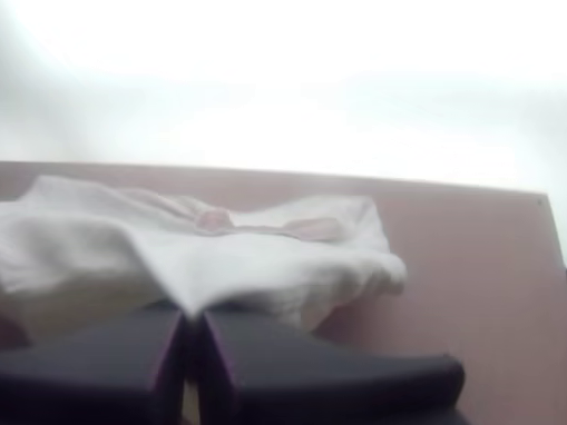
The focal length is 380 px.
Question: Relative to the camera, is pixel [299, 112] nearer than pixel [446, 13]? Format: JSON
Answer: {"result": false}

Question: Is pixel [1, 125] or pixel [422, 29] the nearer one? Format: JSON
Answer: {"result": "pixel [422, 29]"}

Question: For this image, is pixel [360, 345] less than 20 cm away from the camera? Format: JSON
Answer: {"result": false}

